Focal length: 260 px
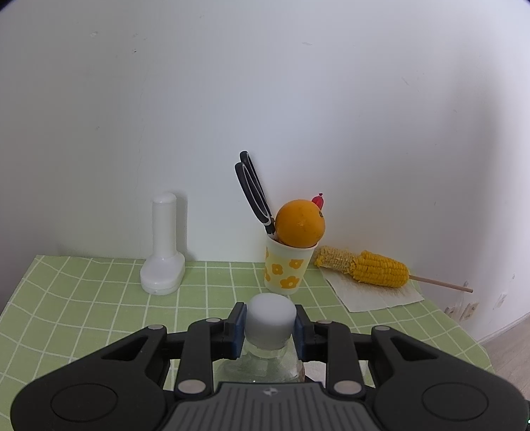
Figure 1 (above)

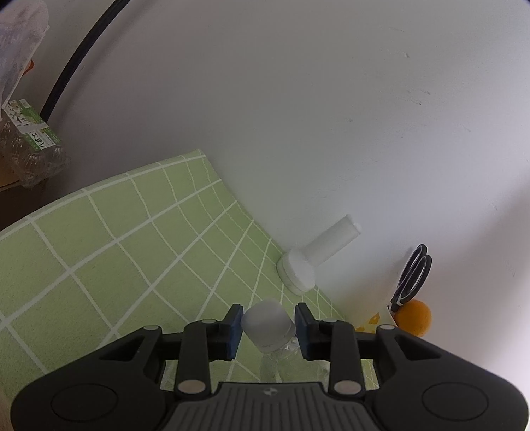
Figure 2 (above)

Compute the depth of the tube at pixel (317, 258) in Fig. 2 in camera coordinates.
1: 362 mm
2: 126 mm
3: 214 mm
1: 362 mm
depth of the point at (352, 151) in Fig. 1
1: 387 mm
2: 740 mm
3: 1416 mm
1: 387 mm
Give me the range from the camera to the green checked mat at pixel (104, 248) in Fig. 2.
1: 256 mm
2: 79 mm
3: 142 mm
3: 142 mm
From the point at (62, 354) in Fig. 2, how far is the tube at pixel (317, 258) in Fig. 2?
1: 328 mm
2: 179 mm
1: 328 mm
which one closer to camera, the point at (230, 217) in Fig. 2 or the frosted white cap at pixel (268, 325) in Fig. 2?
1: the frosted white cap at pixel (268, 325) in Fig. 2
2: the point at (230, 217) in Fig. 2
1: the frosted white cap at pixel (268, 325) in Fig. 2
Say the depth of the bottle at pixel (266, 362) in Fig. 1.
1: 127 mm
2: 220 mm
1: 127 mm
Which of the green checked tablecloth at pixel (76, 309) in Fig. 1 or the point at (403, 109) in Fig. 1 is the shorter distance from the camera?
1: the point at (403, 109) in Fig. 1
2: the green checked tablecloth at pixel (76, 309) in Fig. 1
2: the green checked tablecloth at pixel (76, 309) in Fig. 1
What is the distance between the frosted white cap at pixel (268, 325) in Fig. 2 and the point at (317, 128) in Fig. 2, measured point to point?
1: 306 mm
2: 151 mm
1: 306 mm
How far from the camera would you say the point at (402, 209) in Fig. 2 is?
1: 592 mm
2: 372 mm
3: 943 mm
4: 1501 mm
2: 372 mm
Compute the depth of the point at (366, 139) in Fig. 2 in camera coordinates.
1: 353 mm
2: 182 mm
1: 353 mm
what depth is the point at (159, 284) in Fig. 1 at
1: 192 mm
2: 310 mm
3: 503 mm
2: 310 mm
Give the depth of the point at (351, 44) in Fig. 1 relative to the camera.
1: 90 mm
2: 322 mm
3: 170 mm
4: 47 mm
2: 322 mm
